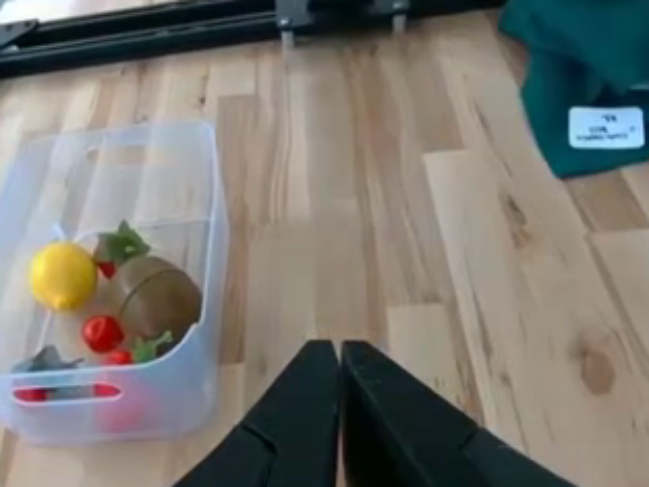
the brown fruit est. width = 5 cm.
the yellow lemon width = 4 cm.
